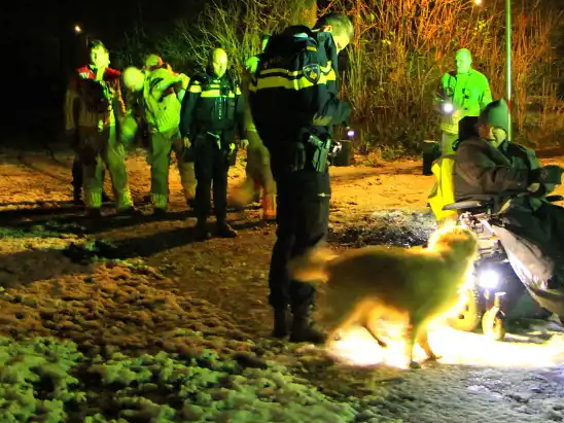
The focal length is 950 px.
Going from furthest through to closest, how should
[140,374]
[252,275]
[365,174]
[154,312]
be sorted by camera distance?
[365,174]
[252,275]
[154,312]
[140,374]

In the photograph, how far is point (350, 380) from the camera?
17.9ft

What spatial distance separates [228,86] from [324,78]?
12.4 feet

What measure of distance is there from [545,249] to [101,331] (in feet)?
9.84

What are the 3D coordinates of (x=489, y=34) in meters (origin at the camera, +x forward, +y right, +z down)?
(20.14, 4.43, -3.78)

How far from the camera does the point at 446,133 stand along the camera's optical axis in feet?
35.9

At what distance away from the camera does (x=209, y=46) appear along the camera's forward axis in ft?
68.3

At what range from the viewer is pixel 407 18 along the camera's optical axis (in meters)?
19.4

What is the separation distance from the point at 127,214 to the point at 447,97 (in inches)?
161

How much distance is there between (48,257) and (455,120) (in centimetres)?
484

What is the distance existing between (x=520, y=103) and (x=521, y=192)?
1476 cm

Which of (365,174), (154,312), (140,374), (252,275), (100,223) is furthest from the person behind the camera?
(365,174)

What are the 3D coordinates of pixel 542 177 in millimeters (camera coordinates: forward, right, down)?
(6320, 1753, -228)

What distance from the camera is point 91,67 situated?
1118 cm

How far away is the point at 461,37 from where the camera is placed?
19813mm

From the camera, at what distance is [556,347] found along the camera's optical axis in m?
6.16

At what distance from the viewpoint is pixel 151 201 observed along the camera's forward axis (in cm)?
1265

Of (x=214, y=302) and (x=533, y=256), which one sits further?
(x=214, y=302)

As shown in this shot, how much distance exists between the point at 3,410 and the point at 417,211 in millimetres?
8176

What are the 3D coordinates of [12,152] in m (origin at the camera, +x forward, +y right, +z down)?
(20.58, -5.72, -1.25)

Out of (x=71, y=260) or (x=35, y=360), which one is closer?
(x=35, y=360)

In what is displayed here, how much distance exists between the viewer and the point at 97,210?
11.5m

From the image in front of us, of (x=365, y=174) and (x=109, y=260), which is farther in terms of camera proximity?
(x=365, y=174)
